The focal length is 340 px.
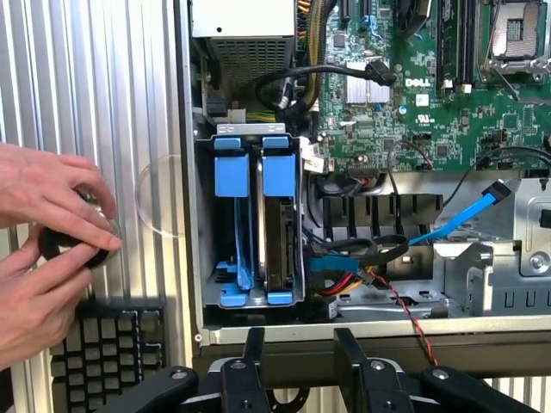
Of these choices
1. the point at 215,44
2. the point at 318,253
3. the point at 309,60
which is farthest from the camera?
the point at 309,60

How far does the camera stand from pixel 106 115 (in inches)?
14.73

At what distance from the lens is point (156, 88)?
37.3 centimetres

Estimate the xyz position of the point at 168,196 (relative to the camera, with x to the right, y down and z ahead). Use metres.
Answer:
(-0.121, -0.016, 0.383)

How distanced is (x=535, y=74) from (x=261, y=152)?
329 mm

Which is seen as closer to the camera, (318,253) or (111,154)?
(318,253)

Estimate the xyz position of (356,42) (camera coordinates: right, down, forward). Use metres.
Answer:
(0.085, -0.174, 0.349)

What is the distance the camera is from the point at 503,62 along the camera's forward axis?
35.1 cm

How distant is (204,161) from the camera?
9.07 inches

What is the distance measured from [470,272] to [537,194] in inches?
4.08

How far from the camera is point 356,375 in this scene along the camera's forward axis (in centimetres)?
9.9

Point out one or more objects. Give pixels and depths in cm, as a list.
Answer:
- drive cage [207, 224]: 24.2 cm
- open computer case [362, 330]: 22.1 cm
- disk [281, 237]: 23.2 cm

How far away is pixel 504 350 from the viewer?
0.224 m

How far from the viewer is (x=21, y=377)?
1.306 feet

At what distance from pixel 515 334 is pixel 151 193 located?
0.355 m

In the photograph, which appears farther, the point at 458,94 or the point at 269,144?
the point at 458,94

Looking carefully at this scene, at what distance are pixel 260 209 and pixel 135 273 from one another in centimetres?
23.0

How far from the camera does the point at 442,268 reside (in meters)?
0.292
